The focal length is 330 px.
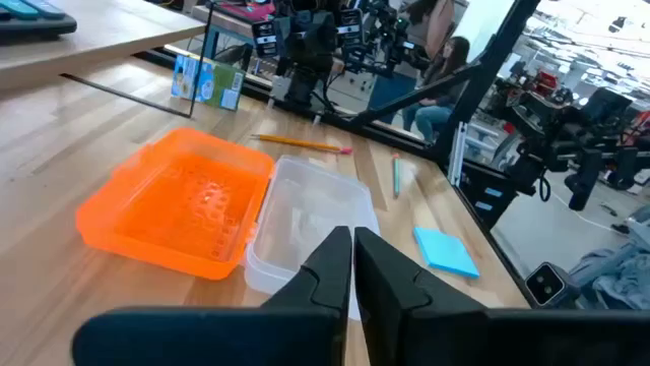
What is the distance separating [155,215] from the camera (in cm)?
32.6

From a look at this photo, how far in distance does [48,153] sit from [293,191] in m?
0.28

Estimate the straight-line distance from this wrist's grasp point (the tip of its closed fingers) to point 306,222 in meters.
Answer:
0.30

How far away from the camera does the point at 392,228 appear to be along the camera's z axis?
1.543 ft

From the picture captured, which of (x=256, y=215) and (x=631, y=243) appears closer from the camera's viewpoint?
(x=256, y=215)

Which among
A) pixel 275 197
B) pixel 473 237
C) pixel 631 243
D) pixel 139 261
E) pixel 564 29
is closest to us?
pixel 139 261

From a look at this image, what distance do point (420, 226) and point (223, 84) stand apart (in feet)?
1.39

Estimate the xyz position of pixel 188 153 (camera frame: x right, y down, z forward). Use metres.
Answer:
(-0.184, -0.044, 0.434)

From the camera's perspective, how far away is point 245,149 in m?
0.44

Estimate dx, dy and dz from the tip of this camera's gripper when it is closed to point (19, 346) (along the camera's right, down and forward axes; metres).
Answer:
(-0.197, 0.078, 0.089)

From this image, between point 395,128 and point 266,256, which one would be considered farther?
point 395,128

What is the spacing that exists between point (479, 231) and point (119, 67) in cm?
71.7

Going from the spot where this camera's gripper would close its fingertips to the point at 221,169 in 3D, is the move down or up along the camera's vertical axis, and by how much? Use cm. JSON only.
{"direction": "up", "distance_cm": 4.1}

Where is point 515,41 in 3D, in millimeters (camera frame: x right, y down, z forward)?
(384, -296, 665)

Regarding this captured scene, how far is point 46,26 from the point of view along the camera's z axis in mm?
218

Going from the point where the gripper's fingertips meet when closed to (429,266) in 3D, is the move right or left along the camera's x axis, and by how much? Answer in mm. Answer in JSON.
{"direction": "right", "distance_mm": 120}

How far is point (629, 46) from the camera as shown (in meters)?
3.28

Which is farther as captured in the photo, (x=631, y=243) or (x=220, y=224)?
(x=631, y=243)

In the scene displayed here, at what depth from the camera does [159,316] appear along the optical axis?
0.04 metres

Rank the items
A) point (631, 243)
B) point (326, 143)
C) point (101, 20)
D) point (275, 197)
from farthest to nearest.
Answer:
point (631, 243)
point (326, 143)
point (275, 197)
point (101, 20)

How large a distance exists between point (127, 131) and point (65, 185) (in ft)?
0.46

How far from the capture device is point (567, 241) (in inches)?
118.54

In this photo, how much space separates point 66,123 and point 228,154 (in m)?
0.20

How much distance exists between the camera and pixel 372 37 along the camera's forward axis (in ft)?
1.77

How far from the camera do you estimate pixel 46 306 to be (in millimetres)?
222

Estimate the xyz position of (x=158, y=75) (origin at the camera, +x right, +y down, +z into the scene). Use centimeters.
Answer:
(-33.2, -21.8, 64.5)

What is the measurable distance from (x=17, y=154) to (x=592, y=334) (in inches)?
17.96
